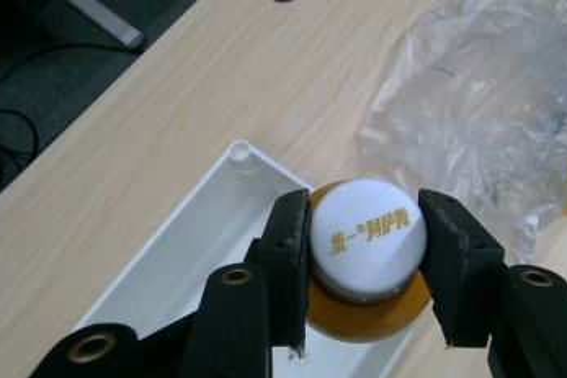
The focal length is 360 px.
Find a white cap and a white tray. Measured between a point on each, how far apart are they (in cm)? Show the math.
White cap: pixel (368, 234), depth ≈ 9.0 cm
White tray: pixel (206, 233), depth ≈ 33.5 cm
Gap in the image plane ≈ 13.0 cm
Depth gap = 33.5 − 9.0 = 24.5 cm
Distance = √(gap in the image plane² + depth gap²) = √(13.0² + 24.5²) = 27.7 cm
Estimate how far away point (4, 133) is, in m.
1.229
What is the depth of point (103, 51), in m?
1.300
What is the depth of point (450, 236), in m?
0.081
